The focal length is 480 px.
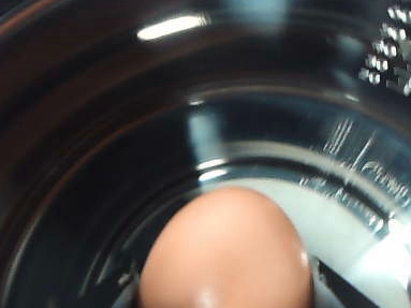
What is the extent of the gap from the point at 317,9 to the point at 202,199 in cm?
7.1

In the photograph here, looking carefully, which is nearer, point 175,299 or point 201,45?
point 175,299

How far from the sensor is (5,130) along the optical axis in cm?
14.7

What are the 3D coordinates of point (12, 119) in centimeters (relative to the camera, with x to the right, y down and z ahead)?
(-5.7, -1.0, 14.7)

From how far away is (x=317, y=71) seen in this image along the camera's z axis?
16.6 centimetres

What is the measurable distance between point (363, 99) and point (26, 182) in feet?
0.382

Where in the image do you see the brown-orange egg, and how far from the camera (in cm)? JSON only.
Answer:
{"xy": [223, 288], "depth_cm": 9.8}

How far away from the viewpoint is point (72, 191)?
17.2 centimetres

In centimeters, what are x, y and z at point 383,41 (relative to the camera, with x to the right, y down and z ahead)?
(5.5, -3.5, 14.9)

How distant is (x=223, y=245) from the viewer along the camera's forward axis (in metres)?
0.105

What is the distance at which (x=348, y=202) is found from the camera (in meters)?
0.194

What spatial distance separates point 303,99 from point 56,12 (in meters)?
0.088

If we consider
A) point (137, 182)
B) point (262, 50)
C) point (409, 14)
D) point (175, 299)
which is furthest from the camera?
point (137, 182)

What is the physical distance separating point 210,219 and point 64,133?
0.238 feet

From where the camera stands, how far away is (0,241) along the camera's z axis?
6.09 inches

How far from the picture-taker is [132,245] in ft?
0.620

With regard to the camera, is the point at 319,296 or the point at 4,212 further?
the point at 4,212

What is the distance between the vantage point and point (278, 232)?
11.2 cm
